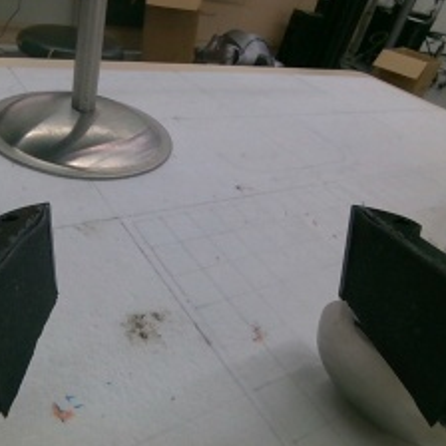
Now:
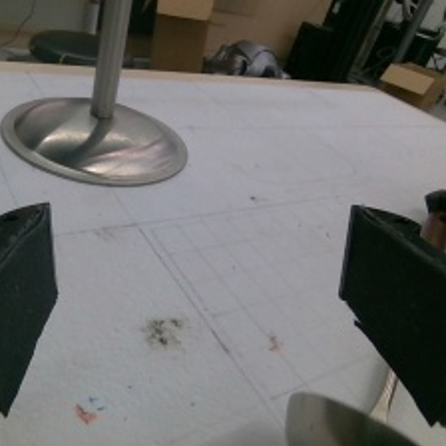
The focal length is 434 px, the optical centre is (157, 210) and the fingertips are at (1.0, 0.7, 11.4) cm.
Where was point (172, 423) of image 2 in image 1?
[151, 418]
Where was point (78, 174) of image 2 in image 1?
[59, 168]
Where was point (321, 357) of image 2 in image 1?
[306, 346]
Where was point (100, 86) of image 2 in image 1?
[80, 79]
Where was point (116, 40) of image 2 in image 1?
[94, 31]
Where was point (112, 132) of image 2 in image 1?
[94, 125]
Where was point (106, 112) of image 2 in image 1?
[87, 105]
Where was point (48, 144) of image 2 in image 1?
[29, 139]
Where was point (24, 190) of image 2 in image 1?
[4, 187]
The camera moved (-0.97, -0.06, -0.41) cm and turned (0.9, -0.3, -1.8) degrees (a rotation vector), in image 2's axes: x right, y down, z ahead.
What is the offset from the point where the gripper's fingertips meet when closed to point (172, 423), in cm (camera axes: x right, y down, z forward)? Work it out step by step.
In image 1: (151, 418)
Lens distortion: small
Without the rotation = (151, 418) rotated by (-0.9, 0.3, 1.8) degrees = (147, 426)
Disparity in x = 147 - 172 = -25 px
Pixels from centre = 147 - 157 = -10 px
Depth = (focal length · move right - pixels from centre · move ahead) / disparity = (434 · (-0.97) - (-10) · (-0.41)) / (-25) = (-420.98 - 4.1) / (-25) = -425.08 / (-25) = 17.0 cm
Right of the camera = (x - centre x) · depth / focal length = (172 - 157) · 17.0 / 434 = 0.6 cm
Down from the camera = (y - centre y) · depth / focal length = (423 - 210) · 17.0 / 434 = 8.3 cm
Offset = (right, down, depth) - fingertips = (0.6, 8.3, 17.0) - (1.0, 0.7, 11.4) = (-0.4, 7.6, 5.6) cm
Between the fingers? no
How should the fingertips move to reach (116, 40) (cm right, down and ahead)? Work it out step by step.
In image 1: (94, 31)
Lens distortion: small
Without the rotation = (94, 31) rotated by (-0.9, 0.3, 1.8) degrees = (102, 37)
Disparity in x = 102 - 116 = -14 px
Pixels from centre = 102 - 157 = -55 px
Depth = (focal length · move right - pixels from centre · move ahead) / disparity = (434 · (-0.97) - (-55) · (-0.41)) / (-14) = (-420.98 - 22.55) / (-14) = -443.53 / (-14) = 31.7 cm
Right of the camera = (x - centre x) · depth / focal length = (116 - 157) · 31.7 / 434 = -3.0 cm
Down from the camera = (y - centre y) · depth / focal length = (40 - 210) · 31.7 / 434 = -12.4 cm
Offset = (right, down, depth) - fingertips = (-3.0, -12.4, 31.7) - (1.0, 0.7, 11.4) = (-4.0, -13.1, 20.3) cm
Between the fingers? no
